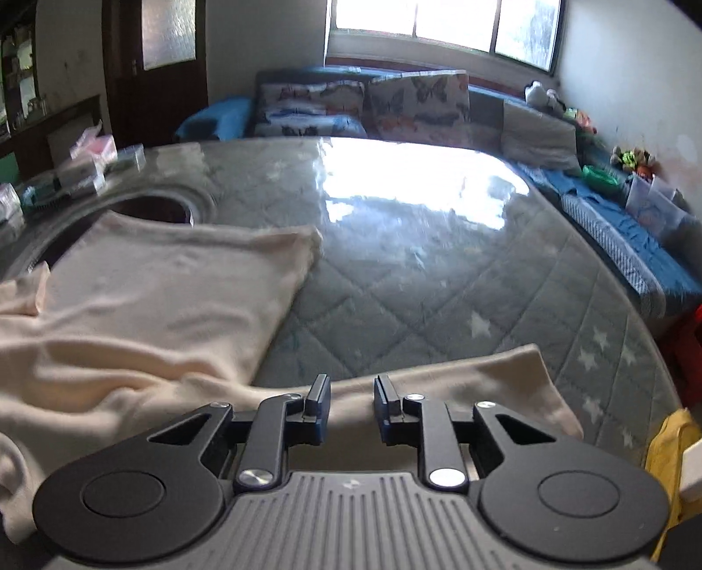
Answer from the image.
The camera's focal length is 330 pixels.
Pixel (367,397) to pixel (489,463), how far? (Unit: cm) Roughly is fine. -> About 9 centimeters.
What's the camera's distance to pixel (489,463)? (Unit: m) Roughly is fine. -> About 0.07 meters.
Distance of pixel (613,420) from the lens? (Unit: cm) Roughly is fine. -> About 17 centimeters.
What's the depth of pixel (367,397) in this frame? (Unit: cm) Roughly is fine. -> About 15 centimeters.
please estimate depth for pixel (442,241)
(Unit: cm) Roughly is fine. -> About 31 centimeters.
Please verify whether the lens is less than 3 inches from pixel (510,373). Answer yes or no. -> No.
